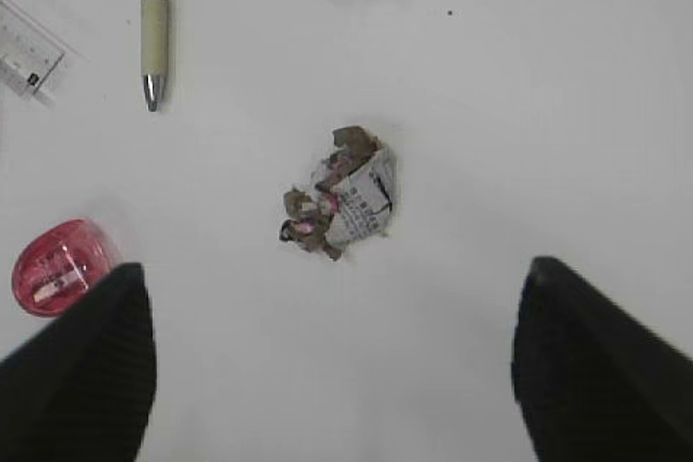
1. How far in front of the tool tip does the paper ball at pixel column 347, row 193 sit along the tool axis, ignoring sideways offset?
about 14.9 centimeters
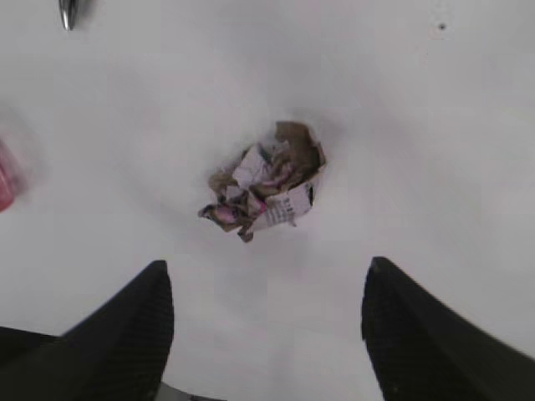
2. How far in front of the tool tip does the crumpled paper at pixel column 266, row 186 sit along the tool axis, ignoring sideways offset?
about 4.2 centimeters
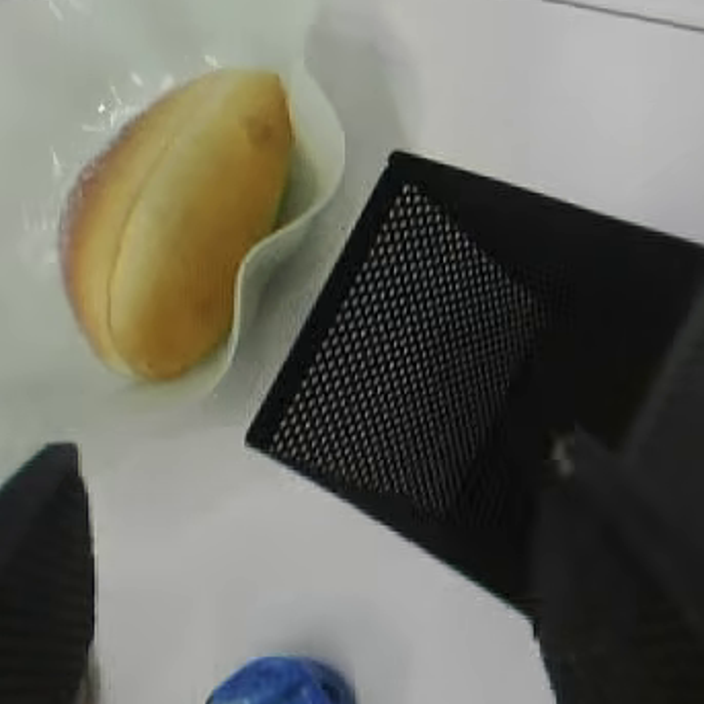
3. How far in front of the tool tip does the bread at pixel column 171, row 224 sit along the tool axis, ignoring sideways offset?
about 18.2 centimeters
